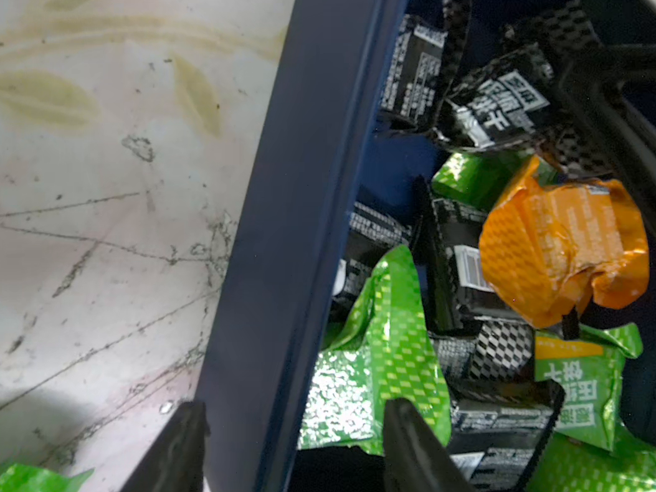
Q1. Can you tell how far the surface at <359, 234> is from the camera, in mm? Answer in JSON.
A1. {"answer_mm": 147}

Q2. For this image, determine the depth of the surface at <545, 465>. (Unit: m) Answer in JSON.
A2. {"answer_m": 0.206}

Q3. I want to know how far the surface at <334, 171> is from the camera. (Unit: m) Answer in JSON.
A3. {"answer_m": 0.096}

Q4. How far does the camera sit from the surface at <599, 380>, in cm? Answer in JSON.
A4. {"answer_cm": 19.7}

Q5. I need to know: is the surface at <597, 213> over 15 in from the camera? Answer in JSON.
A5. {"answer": false}

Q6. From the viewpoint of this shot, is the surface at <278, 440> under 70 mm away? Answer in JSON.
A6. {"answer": false}

